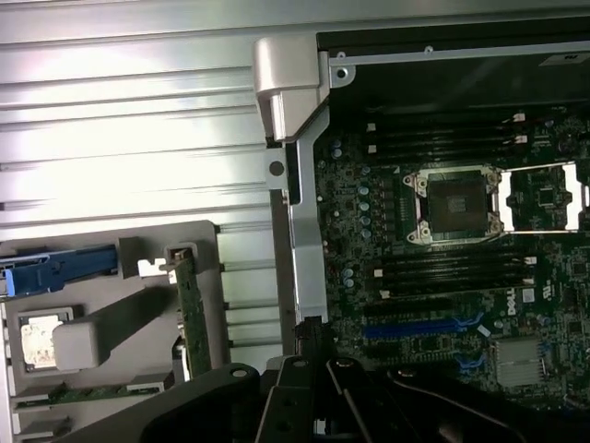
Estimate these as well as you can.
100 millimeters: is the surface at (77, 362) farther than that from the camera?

yes

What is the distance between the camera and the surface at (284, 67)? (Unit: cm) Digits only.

20.1

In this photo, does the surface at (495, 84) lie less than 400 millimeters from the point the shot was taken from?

yes

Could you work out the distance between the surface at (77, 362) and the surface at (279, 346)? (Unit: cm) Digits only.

19.6

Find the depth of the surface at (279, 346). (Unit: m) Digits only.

0.375

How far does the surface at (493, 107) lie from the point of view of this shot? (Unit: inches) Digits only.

13.7

